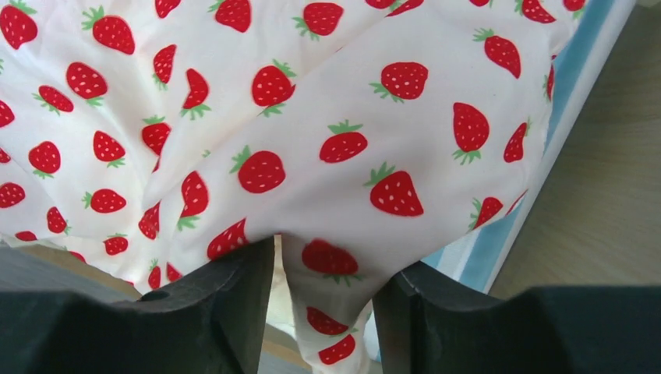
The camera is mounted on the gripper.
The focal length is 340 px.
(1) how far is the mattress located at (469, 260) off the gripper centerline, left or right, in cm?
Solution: 11.6 cm to the right.
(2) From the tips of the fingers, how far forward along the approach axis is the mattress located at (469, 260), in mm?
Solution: Approximately 45 mm.
